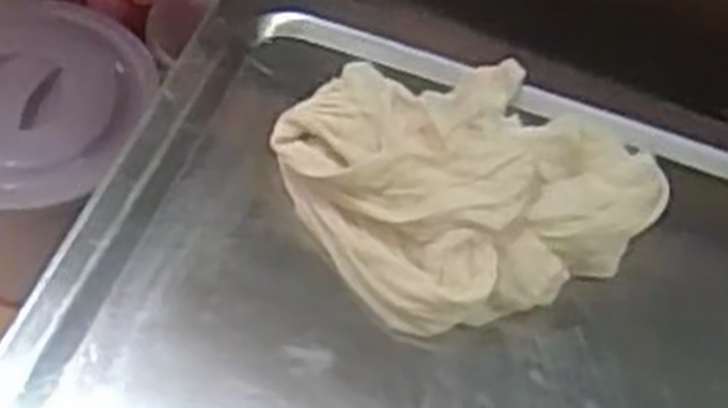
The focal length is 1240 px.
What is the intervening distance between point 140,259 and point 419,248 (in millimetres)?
179

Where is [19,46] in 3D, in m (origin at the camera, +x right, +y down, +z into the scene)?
(-0.452, -0.207, 1.604)

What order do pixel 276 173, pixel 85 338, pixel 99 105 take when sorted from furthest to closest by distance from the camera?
pixel 99 105
pixel 276 173
pixel 85 338

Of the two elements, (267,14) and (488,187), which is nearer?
(488,187)

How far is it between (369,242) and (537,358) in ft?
0.414

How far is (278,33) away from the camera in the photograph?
36.24 inches

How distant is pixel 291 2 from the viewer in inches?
36.45

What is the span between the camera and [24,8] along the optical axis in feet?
5.356

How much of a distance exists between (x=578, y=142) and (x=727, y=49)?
447mm

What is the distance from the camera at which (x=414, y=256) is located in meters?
0.775

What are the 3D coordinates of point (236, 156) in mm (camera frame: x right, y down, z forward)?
(-89, -34, 864)

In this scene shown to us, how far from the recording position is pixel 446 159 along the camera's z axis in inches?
30.99

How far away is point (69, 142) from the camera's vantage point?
4.989 ft

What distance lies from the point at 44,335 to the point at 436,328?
24.1cm

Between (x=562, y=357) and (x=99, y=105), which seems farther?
(x=99, y=105)

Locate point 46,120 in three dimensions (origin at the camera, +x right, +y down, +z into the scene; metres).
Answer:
(-0.397, -0.105, 1.530)

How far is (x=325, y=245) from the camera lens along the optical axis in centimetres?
79.4

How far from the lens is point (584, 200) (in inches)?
31.15

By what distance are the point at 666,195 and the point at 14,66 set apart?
1.025 m

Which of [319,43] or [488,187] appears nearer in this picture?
[488,187]

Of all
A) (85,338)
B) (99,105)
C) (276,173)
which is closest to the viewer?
(85,338)

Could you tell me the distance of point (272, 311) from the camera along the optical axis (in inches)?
30.42

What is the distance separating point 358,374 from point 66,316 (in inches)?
7.19
